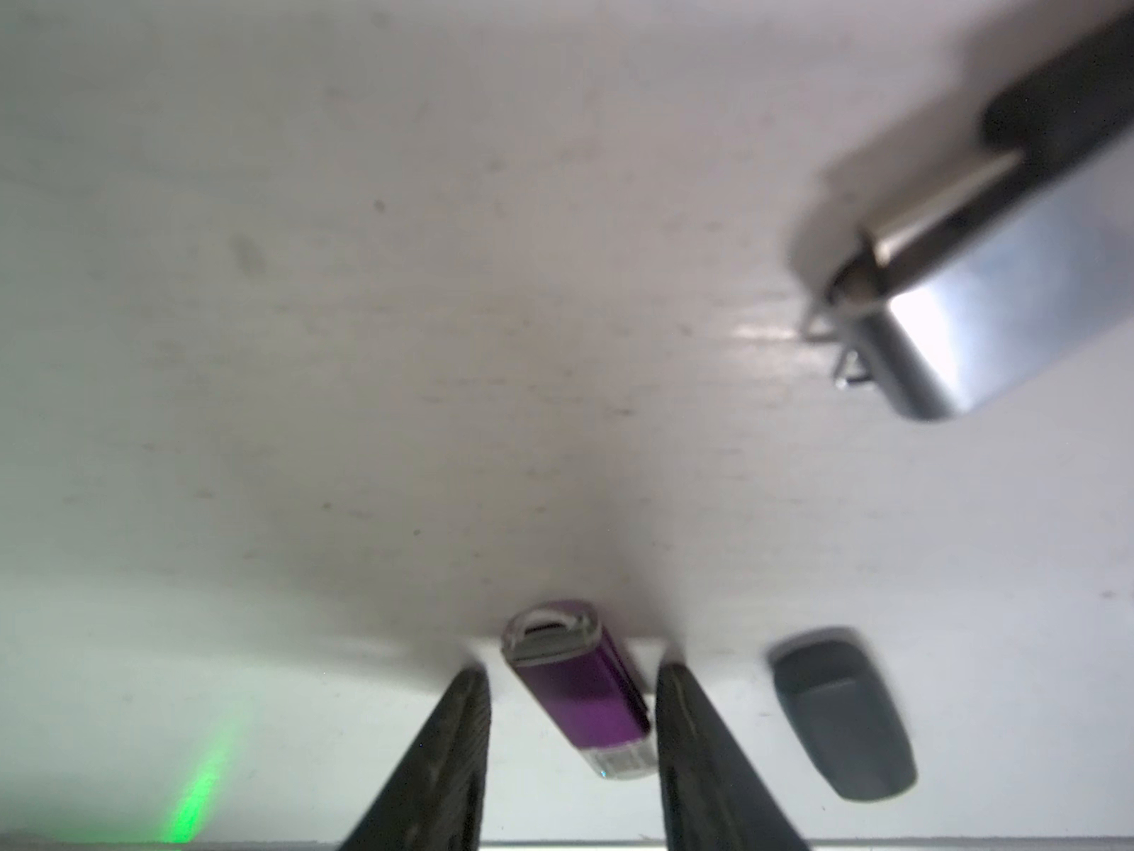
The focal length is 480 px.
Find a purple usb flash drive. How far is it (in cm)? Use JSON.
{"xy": [562, 654], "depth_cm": 8.0}
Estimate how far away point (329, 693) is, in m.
0.10
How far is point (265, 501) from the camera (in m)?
0.07
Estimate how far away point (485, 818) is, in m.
0.14
